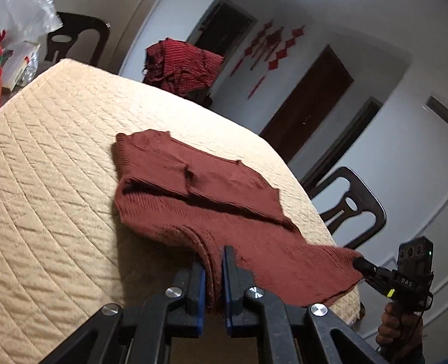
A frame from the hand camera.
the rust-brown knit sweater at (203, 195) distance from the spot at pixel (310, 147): 327.2 cm
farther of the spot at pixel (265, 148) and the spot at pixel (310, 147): the spot at pixel (310, 147)
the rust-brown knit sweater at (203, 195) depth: 26.6 cm
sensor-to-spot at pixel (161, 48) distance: 97.2 cm
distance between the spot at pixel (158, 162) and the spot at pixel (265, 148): 56.6 cm
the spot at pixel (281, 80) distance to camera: 250.6 cm
